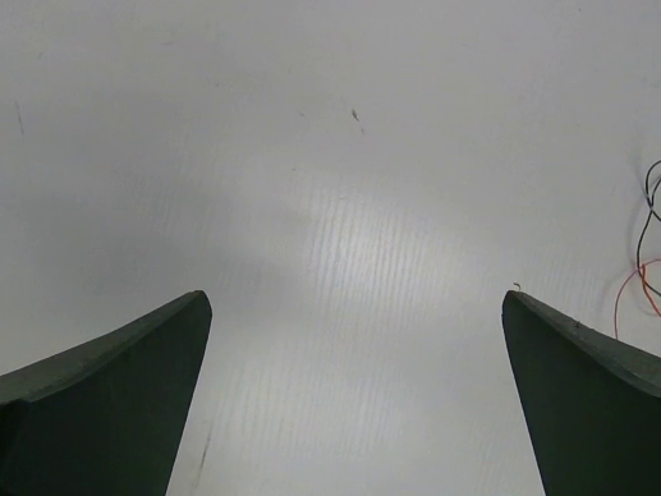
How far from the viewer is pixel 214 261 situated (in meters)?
0.302

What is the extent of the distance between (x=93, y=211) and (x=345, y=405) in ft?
0.637

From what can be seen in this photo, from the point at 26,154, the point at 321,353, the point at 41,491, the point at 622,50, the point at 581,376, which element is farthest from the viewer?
the point at 622,50

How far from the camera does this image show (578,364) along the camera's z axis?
9.6 centimetres

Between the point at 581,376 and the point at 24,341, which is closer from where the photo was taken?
the point at 581,376

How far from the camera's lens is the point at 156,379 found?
0.113 m

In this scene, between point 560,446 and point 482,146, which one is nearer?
point 560,446

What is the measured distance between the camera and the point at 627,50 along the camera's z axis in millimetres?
350

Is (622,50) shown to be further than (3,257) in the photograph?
Yes

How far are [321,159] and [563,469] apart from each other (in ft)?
0.778

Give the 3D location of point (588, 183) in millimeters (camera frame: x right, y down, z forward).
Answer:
(186, -47, 353)

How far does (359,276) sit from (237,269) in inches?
3.04

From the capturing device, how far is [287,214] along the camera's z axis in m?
0.309

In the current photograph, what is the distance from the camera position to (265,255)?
0.308 meters

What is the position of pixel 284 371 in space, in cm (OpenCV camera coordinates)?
(-3.1, 7.8, 31.7)

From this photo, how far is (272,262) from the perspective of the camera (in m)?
0.310

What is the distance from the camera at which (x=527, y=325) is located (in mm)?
126

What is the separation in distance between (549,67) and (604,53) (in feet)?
0.157

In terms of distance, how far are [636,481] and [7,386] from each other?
0.331ft

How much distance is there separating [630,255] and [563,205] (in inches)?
2.87

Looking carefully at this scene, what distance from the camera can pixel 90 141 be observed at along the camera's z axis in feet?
0.930

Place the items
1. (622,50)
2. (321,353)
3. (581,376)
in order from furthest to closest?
(622,50), (321,353), (581,376)

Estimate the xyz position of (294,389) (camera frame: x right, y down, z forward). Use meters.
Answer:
(-0.024, 0.090, 0.320)
